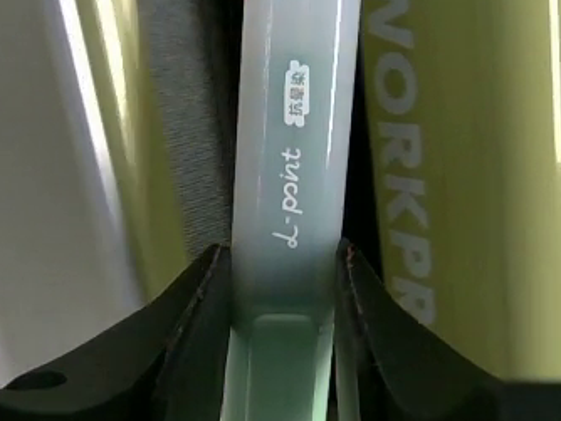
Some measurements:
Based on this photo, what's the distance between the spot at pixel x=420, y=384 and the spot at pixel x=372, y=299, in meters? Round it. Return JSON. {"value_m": 0.03}
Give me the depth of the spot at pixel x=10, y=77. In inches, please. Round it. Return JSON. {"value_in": 11}
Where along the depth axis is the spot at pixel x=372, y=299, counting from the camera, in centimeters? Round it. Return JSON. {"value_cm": 11}
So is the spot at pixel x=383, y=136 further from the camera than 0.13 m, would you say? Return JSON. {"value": true}
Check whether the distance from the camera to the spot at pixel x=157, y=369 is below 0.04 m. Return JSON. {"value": false}
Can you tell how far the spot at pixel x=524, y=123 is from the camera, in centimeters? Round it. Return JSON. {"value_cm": 16}
